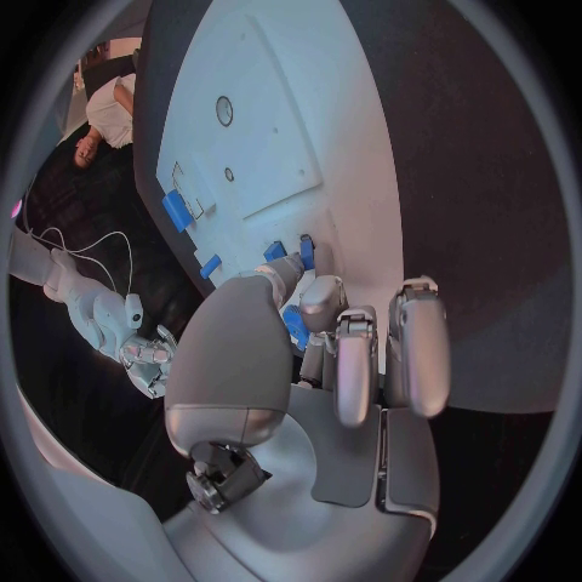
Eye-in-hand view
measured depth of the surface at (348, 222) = 121 millimeters.
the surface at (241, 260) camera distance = 246 millimeters.
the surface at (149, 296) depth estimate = 866 millimeters.
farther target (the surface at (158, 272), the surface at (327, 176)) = The surface at (158, 272).
